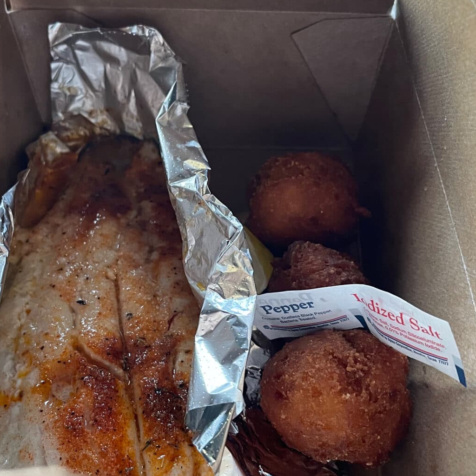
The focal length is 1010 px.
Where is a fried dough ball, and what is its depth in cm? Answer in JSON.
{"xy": [338, 397], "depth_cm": 31.3}
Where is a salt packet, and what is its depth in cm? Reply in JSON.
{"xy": [366, 317], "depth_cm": 33.2}
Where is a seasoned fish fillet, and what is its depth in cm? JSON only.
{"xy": [105, 347], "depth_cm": 34.2}
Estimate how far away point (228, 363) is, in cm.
32.2
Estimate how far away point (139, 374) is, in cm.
33.6
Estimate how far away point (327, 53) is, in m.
0.391
